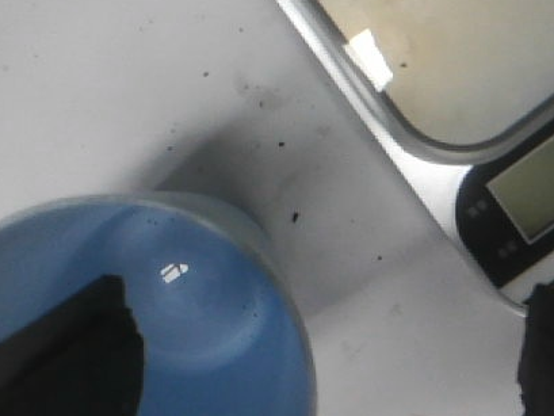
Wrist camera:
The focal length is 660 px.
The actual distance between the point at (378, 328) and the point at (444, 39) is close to 3.6 inches.
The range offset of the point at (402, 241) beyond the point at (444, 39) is 1.7 inches.
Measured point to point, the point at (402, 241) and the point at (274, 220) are 1.6 inches apart.
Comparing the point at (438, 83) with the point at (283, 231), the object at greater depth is the point at (283, 231).
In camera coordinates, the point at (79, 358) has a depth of 3.8 inches.
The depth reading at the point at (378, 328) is 8.1 inches.
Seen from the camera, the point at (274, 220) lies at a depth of 8.0 inches.
